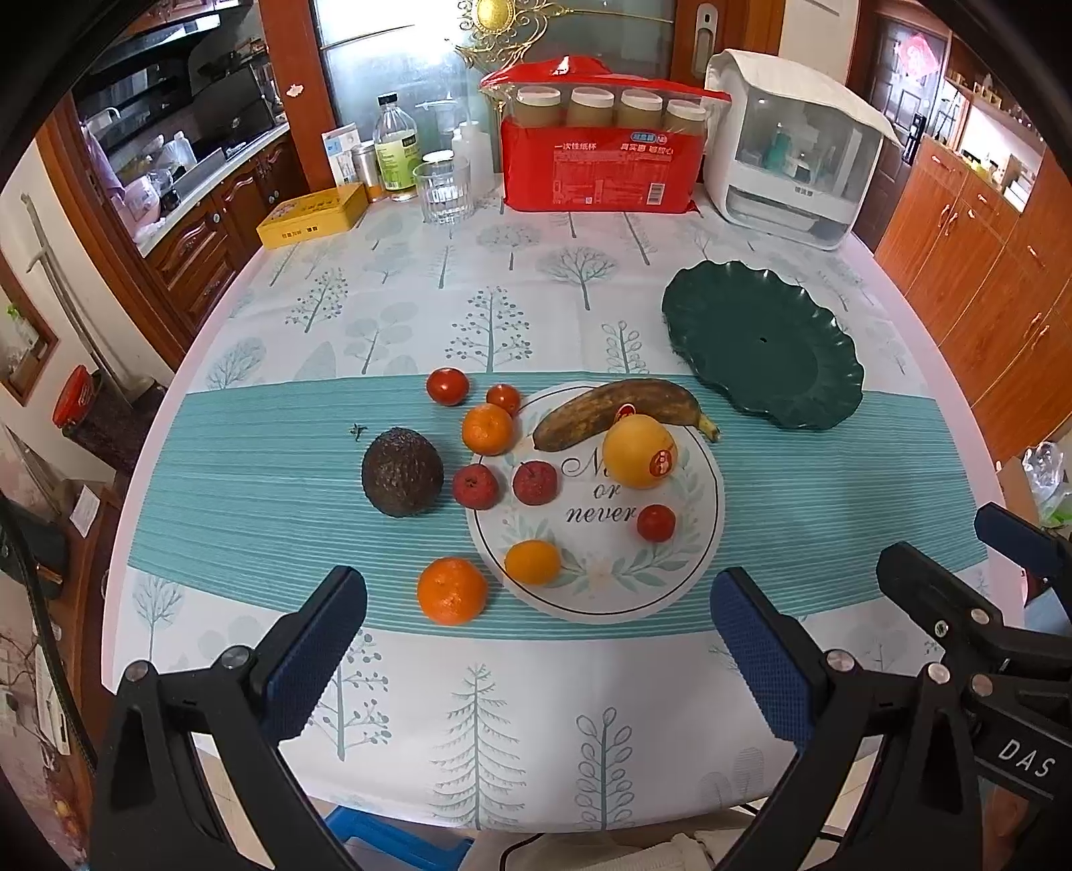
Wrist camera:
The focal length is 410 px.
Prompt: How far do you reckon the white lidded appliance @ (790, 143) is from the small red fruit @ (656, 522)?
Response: The distance is about 592 millimeters.

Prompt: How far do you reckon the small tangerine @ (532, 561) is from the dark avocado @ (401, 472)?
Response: The distance is about 105 millimeters.

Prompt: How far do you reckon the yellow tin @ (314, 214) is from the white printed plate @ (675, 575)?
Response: The distance is about 687 millimeters.

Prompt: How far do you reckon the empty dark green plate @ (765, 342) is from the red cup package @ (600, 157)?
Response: The distance is about 325 millimeters.

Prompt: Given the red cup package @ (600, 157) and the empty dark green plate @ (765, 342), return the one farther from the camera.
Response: The red cup package is the farther one.

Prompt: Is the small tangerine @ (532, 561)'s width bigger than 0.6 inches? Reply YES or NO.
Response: YES

